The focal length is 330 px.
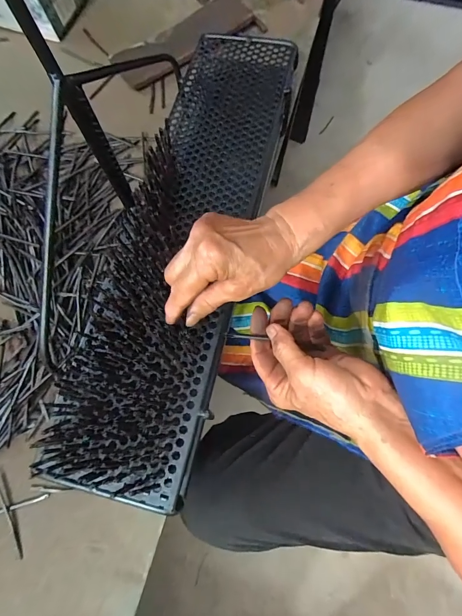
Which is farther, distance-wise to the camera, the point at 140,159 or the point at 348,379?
the point at 140,159

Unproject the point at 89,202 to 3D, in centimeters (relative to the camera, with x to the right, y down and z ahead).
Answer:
(-20.9, -15.6, 49.2)

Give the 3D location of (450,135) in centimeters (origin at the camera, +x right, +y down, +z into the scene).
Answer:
(18.1, -14.2, 27.4)

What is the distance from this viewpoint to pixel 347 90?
1320 mm

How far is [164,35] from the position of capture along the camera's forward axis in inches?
23.28

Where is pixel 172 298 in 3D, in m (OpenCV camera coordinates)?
(-0.050, -0.008, 0.285)

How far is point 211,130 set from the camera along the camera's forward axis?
436mm

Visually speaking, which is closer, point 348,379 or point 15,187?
point 348,379

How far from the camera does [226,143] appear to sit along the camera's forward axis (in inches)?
16.69

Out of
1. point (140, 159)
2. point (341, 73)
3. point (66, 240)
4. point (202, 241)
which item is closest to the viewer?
point (202, 241)

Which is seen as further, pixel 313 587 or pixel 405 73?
pixel 405 73

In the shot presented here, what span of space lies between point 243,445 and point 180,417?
12.2cm

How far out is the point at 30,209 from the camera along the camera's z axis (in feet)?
1.559

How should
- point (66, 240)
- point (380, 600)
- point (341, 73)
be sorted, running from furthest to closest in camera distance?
point (341, 73) > point (380, 600) > point (66, 240)

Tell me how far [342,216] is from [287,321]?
105 millimetres

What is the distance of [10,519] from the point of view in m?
0.367

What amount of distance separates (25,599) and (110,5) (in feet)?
3.022

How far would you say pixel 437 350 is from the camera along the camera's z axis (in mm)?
215

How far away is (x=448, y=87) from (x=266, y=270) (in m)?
0.215

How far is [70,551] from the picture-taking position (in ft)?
1.169

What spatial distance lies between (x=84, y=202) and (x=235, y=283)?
0.340m

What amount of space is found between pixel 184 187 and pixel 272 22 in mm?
445

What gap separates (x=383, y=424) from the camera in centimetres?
24.9
